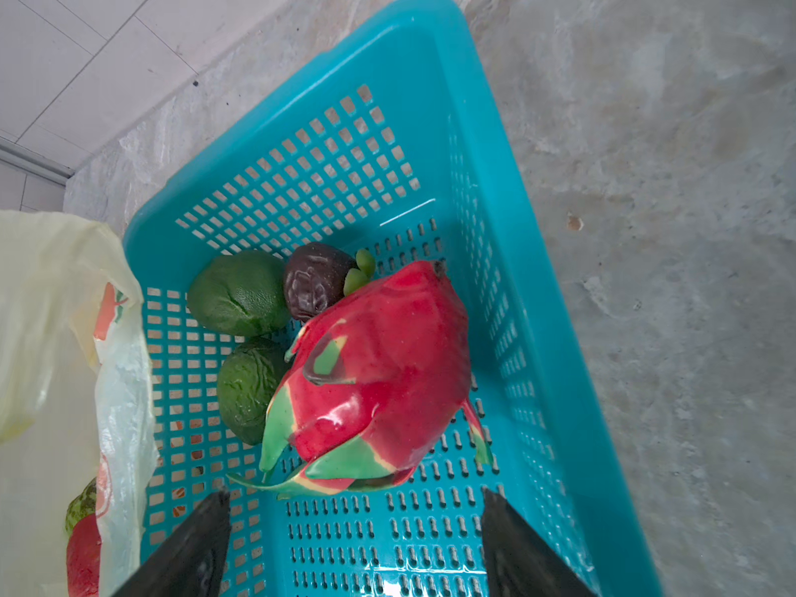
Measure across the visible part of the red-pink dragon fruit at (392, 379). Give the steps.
Actual span ≈ 11.5 cm
Opposite edges: (263, 445), (467, 342)
Apparent span = sqrt((467 - 263)^2 + (445 - 342)^2) = 229 px
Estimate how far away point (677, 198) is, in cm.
17.1
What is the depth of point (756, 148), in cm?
15.9
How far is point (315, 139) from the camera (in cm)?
19.9
